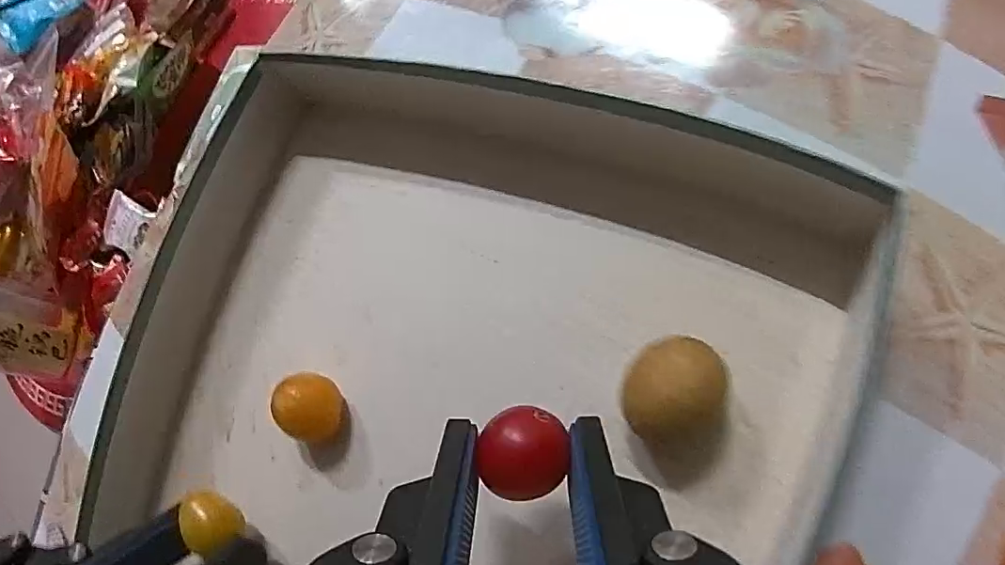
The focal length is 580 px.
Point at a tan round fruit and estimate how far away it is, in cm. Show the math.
Position in the image: (676, 379)
Edges: (621, 394), (728, 380)
Apparent size = √((728 − 621)² + (394 − 380)²) = 108 px
Physical size ≈ 2.5 cm
Depth = focal length × physical size ÷ apparent size = 580 × 2.5 ÷ 108 = 13.4 cm
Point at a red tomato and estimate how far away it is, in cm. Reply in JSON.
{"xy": [525, 447], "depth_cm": 11.1}
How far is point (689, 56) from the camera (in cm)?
17.5
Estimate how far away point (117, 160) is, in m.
0.45
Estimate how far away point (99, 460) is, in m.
0.16
